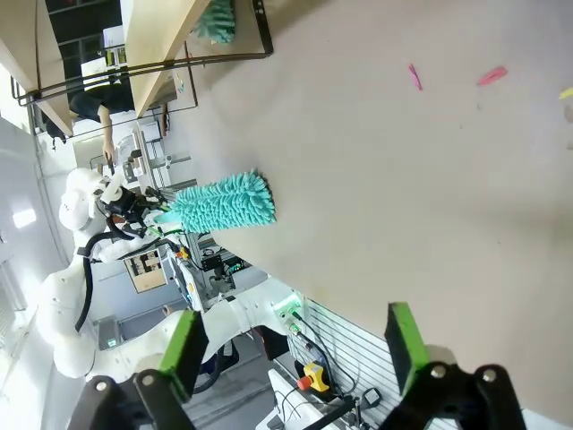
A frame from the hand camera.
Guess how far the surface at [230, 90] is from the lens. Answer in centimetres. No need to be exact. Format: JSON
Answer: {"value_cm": 59}
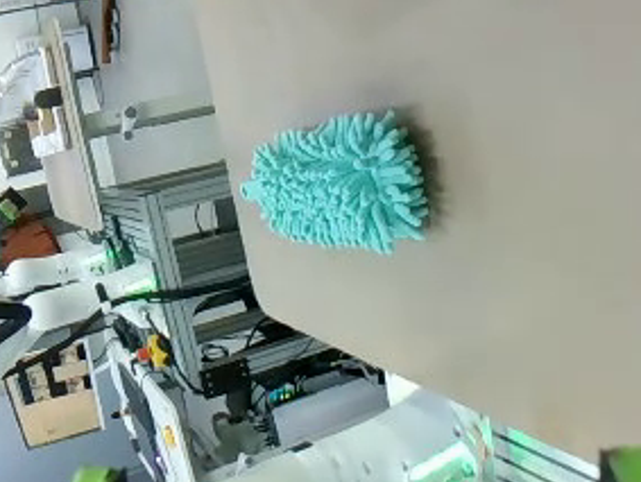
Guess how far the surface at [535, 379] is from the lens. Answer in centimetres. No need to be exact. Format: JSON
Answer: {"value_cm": 56}
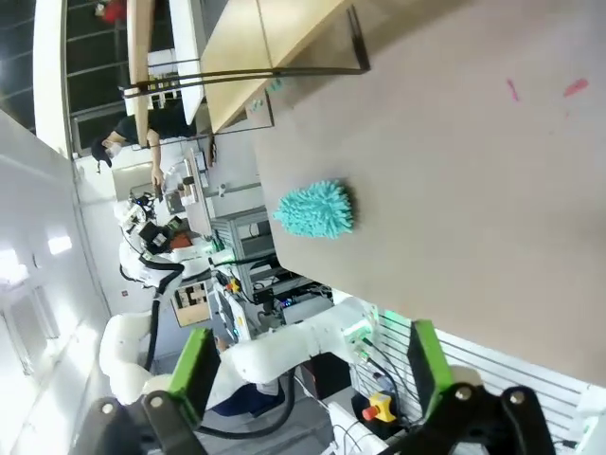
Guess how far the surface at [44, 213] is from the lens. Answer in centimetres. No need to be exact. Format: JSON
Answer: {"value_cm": 347}
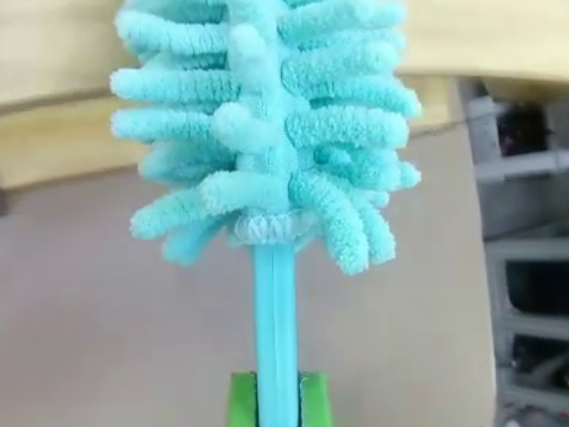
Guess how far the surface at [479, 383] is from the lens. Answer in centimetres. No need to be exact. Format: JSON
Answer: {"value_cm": 71}
